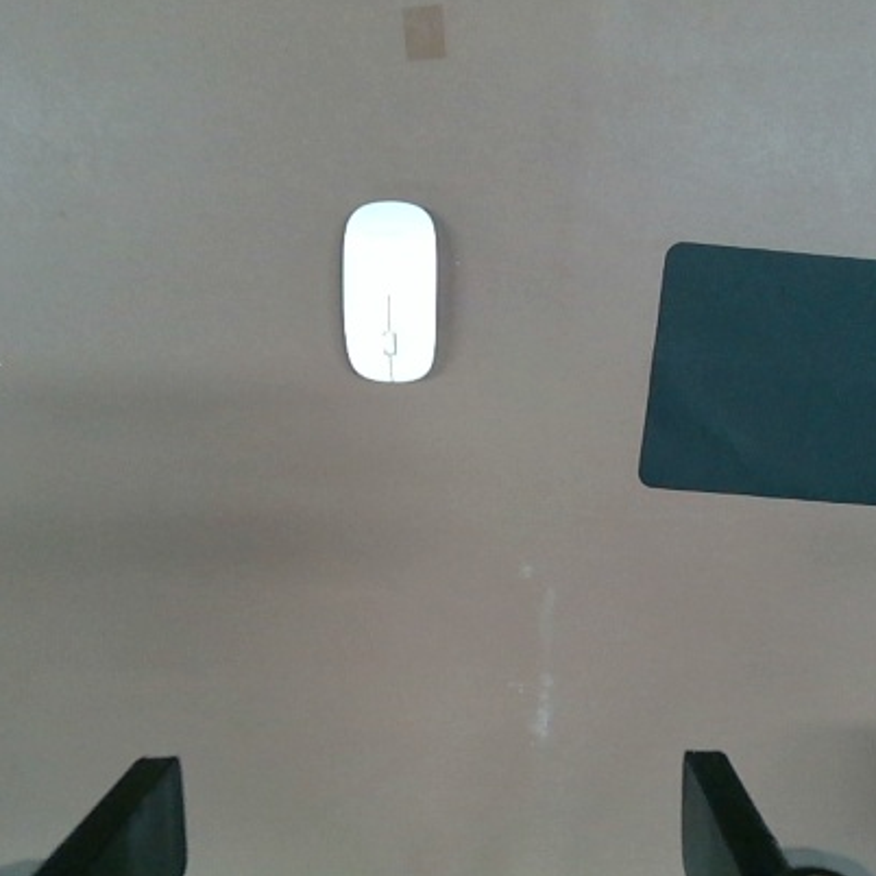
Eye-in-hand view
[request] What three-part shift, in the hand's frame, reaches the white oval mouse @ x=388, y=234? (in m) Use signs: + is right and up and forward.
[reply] -0.053, +0.163, +0.374
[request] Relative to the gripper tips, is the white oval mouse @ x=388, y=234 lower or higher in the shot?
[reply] higher
